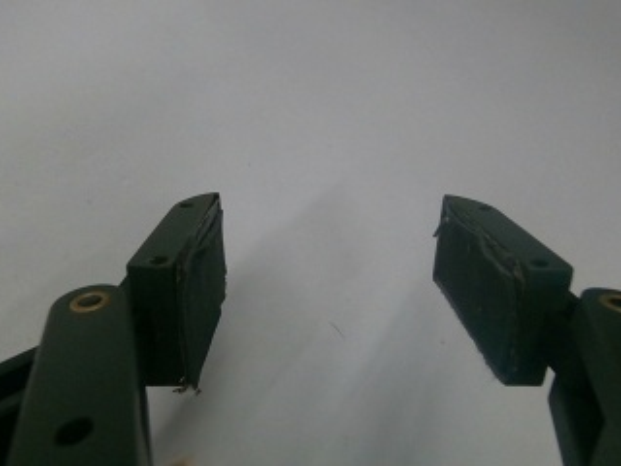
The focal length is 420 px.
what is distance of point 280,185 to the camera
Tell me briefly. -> The camera is 14.8 centimetres from point 280,185.
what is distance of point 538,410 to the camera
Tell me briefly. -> The camera is 13.7 centimetres from point 538,410.
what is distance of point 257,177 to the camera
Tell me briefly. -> The camera is 14.7 centimetres from point 257,177.
